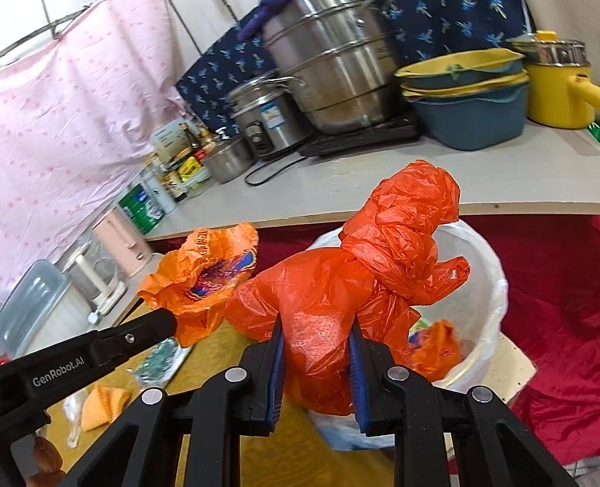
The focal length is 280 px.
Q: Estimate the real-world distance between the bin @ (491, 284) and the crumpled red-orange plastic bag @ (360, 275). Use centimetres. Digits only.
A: 16.7
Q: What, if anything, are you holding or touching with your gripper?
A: I'm holding a knotted red-orange plastic bag between my gripper's jaws.
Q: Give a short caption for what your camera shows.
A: Robot grippers handling trash in a kitchen
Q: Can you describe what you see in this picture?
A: A black gripper holds up a red-orange plastic bag in front of a lined bin, with another gripper holding an orange wrapper on the left and a counter of pots, basins and bottles behind.
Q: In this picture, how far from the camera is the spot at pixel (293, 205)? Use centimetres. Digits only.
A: 49.3
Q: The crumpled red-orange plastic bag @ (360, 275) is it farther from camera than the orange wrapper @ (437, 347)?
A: No
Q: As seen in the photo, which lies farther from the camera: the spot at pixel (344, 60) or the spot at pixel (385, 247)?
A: spot at pixel (344, 60)
